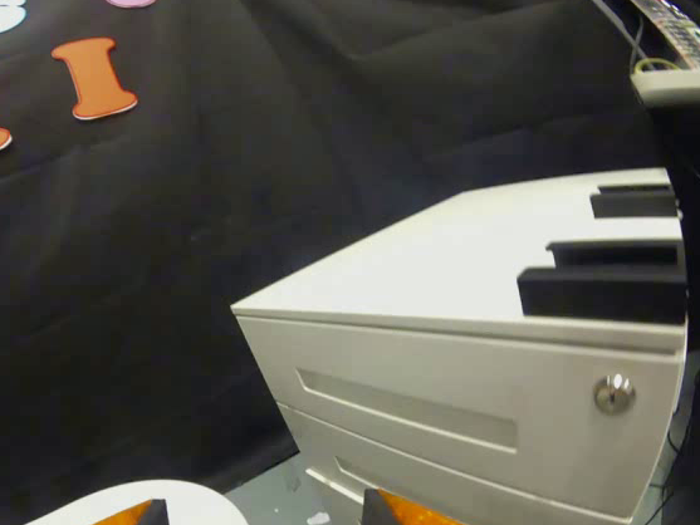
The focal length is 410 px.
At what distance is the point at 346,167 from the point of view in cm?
121.4

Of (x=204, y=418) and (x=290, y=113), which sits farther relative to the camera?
(x=290, y=113)

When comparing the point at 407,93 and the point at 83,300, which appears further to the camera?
the point at 407,93

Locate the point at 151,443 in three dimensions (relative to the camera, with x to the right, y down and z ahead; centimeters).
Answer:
(-51.8, 54.4, 89.6)

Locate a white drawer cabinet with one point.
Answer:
(453, 401)

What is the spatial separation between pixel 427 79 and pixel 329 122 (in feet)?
1.134

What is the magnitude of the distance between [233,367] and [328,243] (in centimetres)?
50.2

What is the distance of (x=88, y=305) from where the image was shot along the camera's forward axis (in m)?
0.826

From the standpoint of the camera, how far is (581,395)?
0.186 m

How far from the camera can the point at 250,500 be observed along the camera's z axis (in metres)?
0.908

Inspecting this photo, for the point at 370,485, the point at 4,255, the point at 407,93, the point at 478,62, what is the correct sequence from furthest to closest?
1. the point at 407,93
2. the point at 478,62
3. the point at 4,255
4. the point at 370,485

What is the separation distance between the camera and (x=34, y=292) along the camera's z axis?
745 mm

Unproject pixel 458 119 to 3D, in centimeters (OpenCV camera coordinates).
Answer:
(28.5, -42.1, 96.9)

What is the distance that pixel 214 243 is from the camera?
1040mm

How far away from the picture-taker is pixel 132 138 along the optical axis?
0.926m

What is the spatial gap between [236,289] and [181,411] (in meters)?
0.410

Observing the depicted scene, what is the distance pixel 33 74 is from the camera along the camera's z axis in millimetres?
750

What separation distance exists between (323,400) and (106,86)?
1073 millimetres
